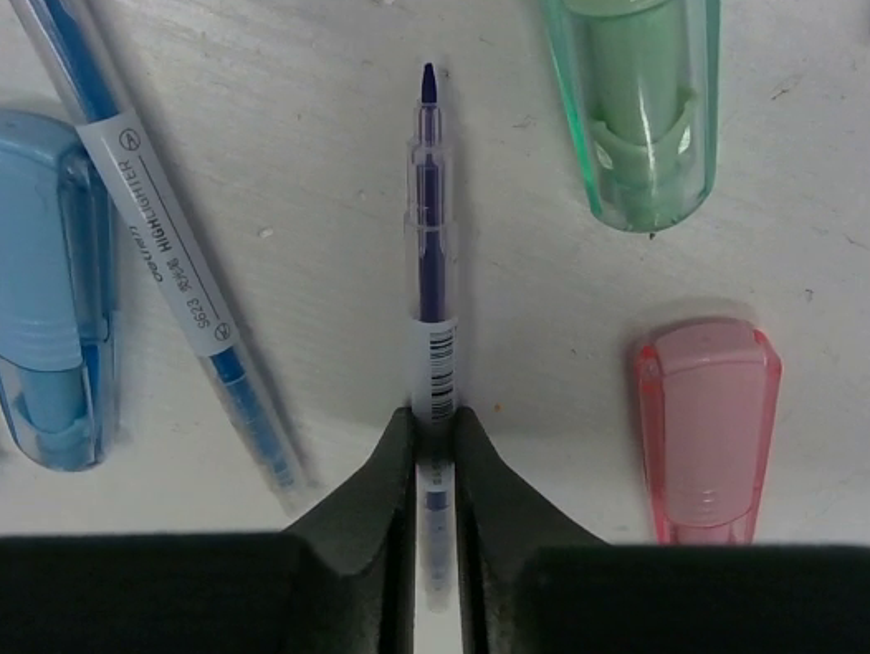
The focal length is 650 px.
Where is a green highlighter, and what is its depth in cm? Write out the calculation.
Position in the image: (639, 72)
Opposite edges: (556, 78), (718, 78)
Apparent span = 718 - 556 = 162 px
Actual span ~ 2.4 cm
Distance = focal length * actual span / apparent span = 650 * 2.4 / 162 = 9.6 cm
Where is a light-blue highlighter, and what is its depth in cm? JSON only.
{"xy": [27, 303], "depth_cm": 12.1}
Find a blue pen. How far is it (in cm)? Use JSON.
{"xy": [151, 237], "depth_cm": 11.8}
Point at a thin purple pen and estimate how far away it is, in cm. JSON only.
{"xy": [432, 237], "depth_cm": 11.7}
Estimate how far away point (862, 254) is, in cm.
12.0
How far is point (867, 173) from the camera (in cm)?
11.1
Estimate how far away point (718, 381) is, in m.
0.125
